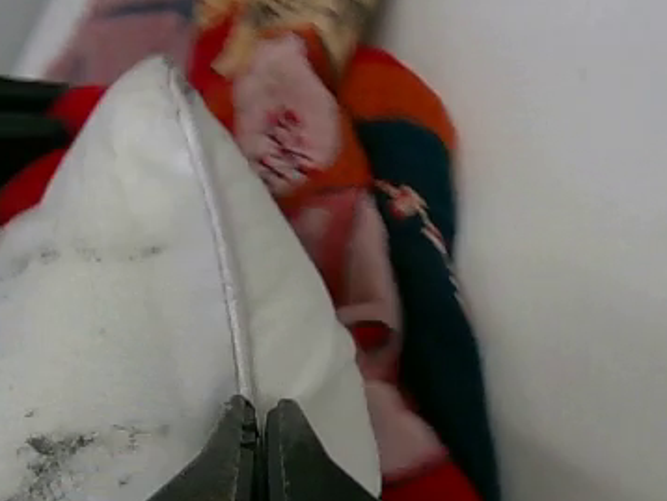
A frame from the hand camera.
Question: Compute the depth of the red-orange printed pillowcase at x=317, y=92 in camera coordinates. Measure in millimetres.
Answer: ~295 mm

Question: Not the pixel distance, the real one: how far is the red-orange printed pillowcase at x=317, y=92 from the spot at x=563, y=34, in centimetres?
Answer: ~10.5 cm

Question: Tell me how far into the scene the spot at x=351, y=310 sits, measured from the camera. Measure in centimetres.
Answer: ~25.5 cm

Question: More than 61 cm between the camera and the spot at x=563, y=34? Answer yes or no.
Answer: No

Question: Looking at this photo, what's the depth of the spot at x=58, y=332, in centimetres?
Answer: ~16.4 cm

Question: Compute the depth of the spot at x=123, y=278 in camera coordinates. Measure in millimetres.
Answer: ~167 mm

